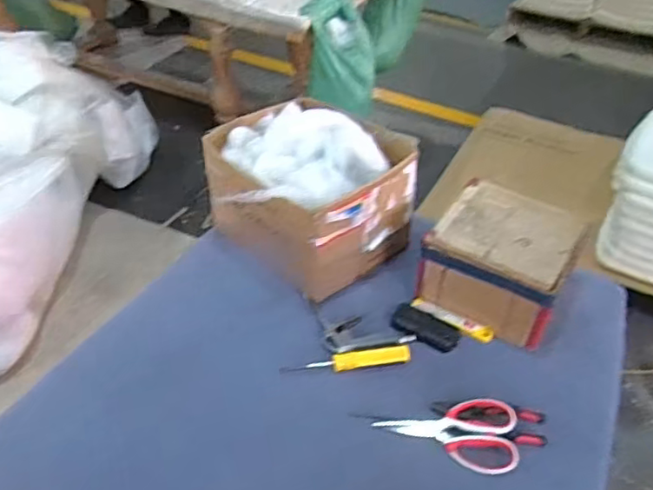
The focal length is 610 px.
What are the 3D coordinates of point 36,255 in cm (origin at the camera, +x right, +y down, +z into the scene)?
(-85.6, 3.2, 181.0)

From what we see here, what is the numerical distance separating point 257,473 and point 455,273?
0.426m

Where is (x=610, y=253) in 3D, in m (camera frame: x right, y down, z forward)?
(0.997, 0.029, 2.155)

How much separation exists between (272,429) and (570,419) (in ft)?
1.406

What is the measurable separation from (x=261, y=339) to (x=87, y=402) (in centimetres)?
26.5

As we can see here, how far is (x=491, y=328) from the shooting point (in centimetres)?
98.9

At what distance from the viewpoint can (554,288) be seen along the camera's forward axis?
91.9 cm

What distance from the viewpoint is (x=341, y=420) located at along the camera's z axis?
0.862 m

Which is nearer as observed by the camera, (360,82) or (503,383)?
(503,383)

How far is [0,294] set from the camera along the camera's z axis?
1759 millimetres

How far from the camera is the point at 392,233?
108.7cm

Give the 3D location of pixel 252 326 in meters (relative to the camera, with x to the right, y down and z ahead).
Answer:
(-0.115, 0.126, 0.952)

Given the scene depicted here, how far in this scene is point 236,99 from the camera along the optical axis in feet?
9.336

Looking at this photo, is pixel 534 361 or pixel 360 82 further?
pixel 360 82

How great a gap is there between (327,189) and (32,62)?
170.2 cm

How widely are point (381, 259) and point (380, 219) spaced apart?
3.90 inches

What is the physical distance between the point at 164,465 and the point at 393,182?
551 millimetres

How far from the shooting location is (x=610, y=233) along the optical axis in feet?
7.083

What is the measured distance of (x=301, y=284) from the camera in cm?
102.6

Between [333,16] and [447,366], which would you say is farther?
[333,16]

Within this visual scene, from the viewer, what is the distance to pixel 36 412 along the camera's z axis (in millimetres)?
866

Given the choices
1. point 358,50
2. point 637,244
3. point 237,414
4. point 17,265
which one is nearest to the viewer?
point 237,414

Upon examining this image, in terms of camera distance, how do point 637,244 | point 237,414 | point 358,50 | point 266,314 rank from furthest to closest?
point 358,50 > point 637,244 > point 266,314 > point 237,414
